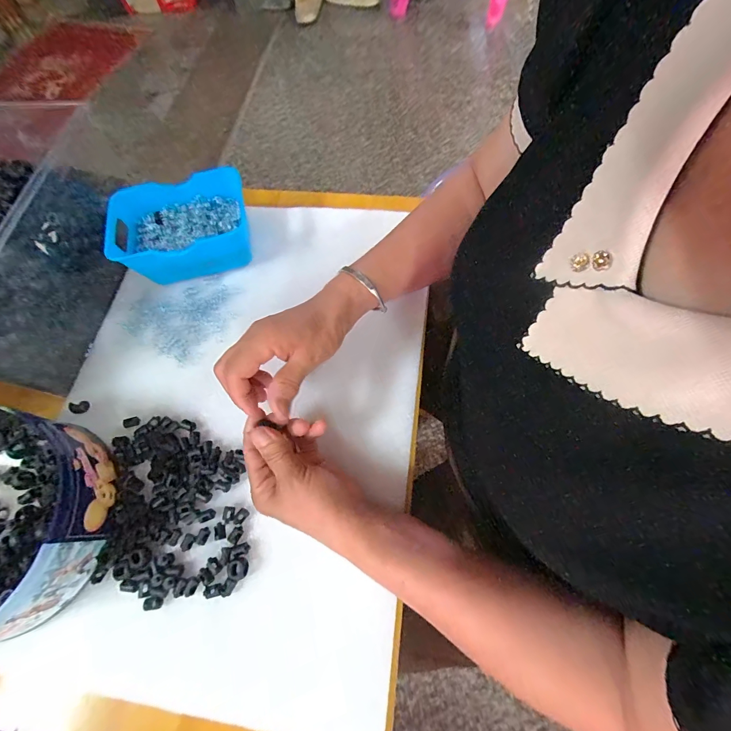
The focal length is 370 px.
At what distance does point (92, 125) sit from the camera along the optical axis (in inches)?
45.81

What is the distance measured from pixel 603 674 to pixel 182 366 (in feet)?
1.414

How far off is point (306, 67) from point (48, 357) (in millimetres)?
1542

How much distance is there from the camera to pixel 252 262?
1.476 feet

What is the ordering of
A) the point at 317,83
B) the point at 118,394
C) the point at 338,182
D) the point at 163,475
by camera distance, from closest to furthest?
the point at 163,475 < the point at 118,394 < the point at 338,182 < the point at 317,83

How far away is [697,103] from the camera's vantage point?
5.41 inches

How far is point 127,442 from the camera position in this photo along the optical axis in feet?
1.204

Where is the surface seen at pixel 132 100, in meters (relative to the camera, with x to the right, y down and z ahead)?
(-0.758, -0.861, 1.190)

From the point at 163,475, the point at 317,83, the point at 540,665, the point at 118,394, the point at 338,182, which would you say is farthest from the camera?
the point at 317,83

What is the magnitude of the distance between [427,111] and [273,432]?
138.5cm

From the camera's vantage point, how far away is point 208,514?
33.9 cm

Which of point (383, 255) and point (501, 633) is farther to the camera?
point (383, 255)

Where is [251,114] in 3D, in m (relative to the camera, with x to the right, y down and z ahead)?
(-0.390, -0.856, 1.251)

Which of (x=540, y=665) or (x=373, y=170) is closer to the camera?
(x=540, y=665)

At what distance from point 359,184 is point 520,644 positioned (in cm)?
121.4

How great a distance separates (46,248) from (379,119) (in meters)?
1.221

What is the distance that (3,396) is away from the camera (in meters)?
0.359

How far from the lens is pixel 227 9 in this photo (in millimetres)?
1410

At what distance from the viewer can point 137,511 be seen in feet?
1.109

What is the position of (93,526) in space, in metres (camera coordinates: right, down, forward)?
(-0.239, 0.142, 0.321)

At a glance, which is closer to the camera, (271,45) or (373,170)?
(373,170)

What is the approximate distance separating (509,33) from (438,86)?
0.379 metres

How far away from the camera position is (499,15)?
1.430 metres
